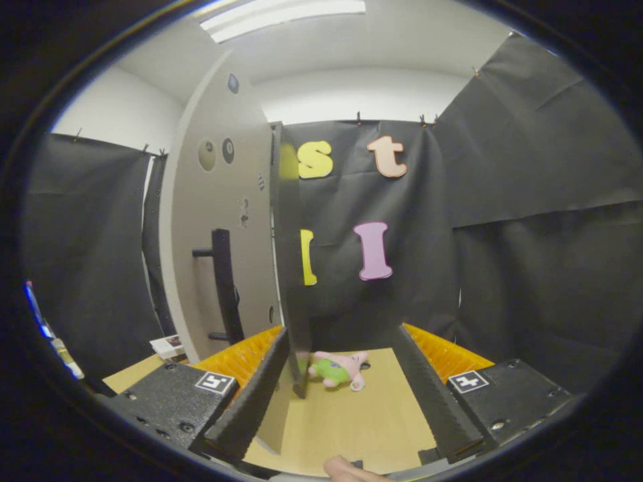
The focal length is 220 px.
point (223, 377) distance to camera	7.2 cm
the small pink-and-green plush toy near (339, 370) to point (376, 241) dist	68.6 cm
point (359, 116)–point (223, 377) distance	141.5 cm
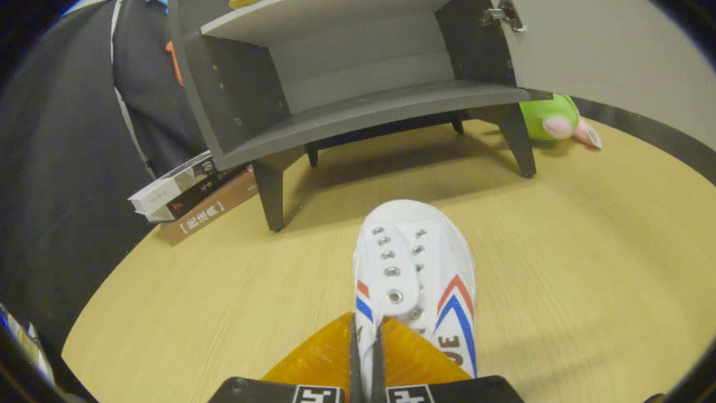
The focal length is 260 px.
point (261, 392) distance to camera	5.5 cm
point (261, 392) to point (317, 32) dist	56.3 cm
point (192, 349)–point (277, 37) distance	53.7 cm
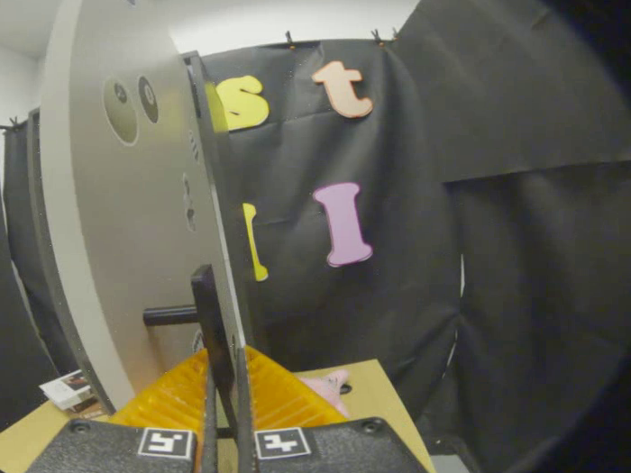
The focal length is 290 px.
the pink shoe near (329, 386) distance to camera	67.6 cm
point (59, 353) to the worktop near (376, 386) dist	125.4 cm
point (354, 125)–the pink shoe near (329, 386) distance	94.9 cm
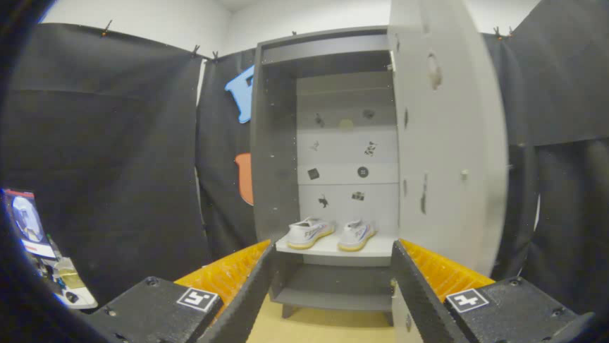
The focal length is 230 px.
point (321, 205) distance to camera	76.6 cm
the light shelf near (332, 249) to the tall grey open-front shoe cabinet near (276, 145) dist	36.4 cm
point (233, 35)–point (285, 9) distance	56.5 cm
